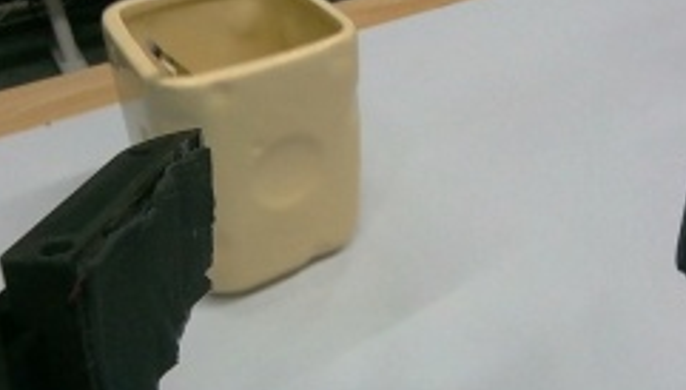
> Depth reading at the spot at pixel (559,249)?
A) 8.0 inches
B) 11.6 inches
B) 11.6 inches
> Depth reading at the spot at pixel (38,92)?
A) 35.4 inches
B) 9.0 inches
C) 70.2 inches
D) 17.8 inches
D) 17.8 inches
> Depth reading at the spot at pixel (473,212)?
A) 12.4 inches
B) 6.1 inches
A) 12.4 inches
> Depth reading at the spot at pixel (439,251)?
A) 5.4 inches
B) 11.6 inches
B) 11.6 inches
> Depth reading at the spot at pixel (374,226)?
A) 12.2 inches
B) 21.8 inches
A) 12.2 inches
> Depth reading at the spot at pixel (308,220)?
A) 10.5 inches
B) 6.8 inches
A) 10.5 inches
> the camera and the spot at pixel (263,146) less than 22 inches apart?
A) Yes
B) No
A) Yes
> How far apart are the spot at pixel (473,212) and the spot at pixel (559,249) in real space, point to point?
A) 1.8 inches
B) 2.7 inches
A) 1.8 inches
